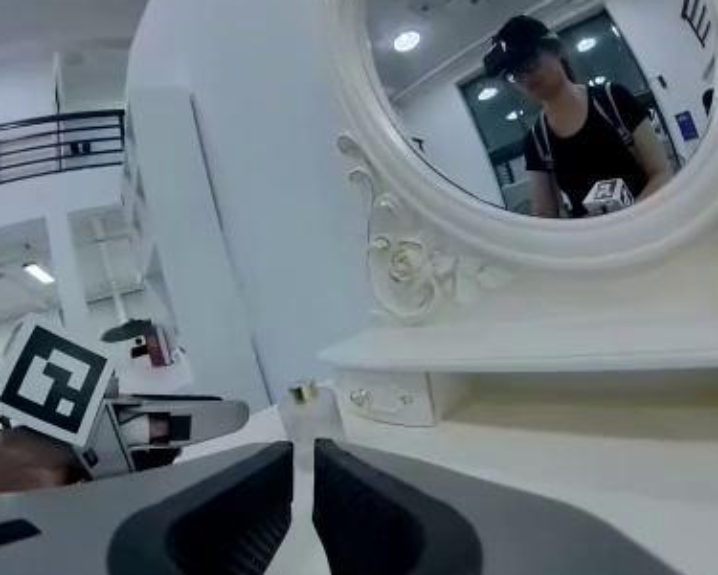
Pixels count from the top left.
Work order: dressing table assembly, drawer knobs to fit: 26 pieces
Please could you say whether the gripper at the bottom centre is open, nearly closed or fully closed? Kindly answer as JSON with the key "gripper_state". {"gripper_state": "nearly closed"}
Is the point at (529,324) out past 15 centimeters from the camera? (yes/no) yes
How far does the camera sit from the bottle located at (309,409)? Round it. Roughly 29 centimeters.
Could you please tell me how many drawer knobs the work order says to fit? The work order says to fit 26 drawer knobs.
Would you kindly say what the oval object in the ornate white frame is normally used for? Seeing one's reflection
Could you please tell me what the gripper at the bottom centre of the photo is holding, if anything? It does not appear to be holding anything.
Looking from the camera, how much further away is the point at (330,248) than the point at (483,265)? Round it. Something like 25 centimeters.
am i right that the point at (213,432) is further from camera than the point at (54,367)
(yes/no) yes
